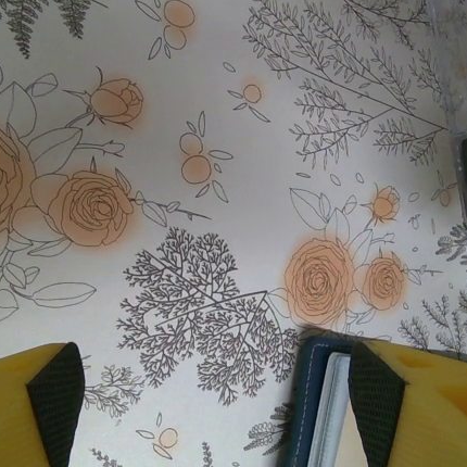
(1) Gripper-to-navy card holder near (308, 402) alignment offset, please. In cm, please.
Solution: right 4.0 centimeters, then down 8.0 centimeters
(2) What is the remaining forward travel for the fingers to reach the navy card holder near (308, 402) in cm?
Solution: around 5.5 centimeters
